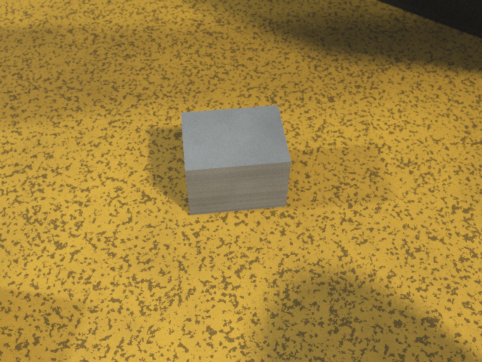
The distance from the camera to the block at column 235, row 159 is 9.2 inches.
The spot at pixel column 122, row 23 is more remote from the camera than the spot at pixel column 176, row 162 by 2.9 inches.
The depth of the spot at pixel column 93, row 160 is 10.8 inches.
